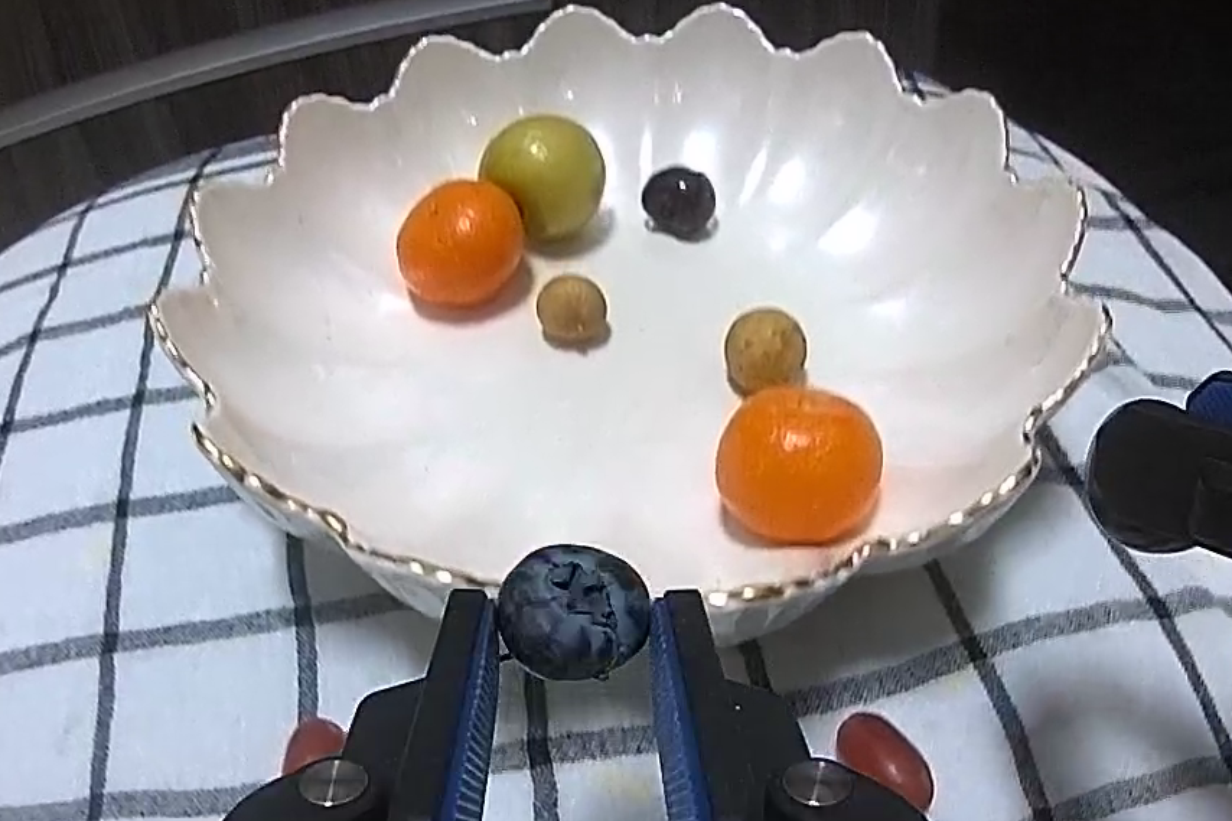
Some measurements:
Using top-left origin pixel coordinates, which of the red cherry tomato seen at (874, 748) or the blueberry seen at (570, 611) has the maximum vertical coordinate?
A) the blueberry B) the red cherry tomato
B
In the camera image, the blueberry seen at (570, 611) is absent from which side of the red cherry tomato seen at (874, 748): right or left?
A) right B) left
A
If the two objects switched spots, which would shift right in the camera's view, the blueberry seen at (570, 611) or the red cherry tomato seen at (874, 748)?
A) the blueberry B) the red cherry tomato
A
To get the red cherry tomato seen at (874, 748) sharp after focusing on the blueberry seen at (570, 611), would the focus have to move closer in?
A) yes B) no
B
